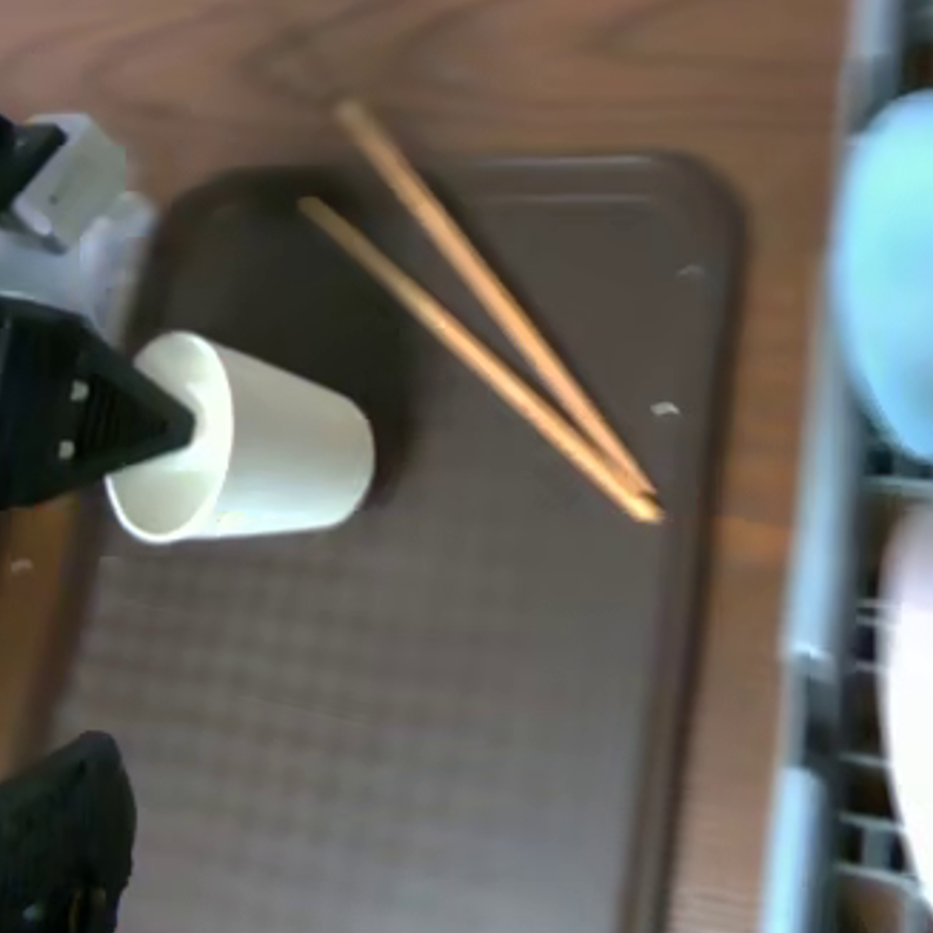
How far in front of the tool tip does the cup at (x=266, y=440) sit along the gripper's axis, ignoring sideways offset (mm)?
That'd be 249 millimetres.
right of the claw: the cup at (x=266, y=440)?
no
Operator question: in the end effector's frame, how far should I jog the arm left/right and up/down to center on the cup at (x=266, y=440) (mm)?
Shift 100 millimetres to the left and 63 millimetres down.
